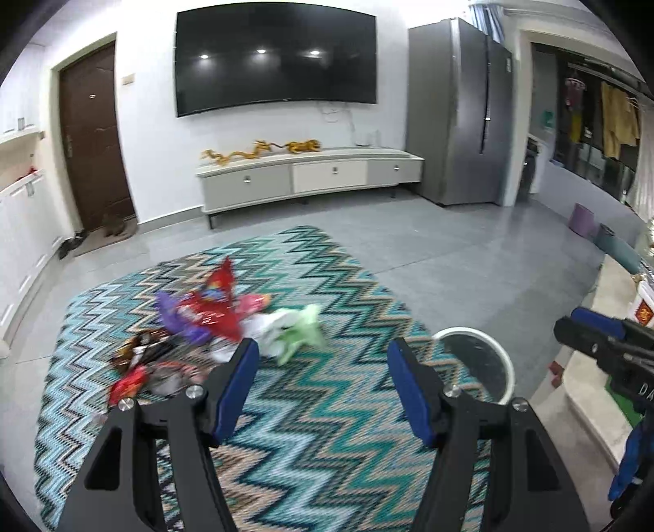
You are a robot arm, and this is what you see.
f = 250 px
> How far is the pale green bag at column 303, row 331 from where the picture was taken?
24.9 cm.
> Work out how far the zigzag rug at column 310, row 441 is from the bin at column 474, row 359.
56.1 cm.
> What's farther from the viewpoint: the bin at column 474, row 359 or pixel column 127, row 206?
Pixel column 127, row 206.
> Who is nearer to the camera, the zigzag rug at column 310, row 441 or pixel column 111, row 254?
The zigzag rug at column 310, row 441.
> Find the distance between pixel column 192, row 403 and the camera.
6.6 cm.
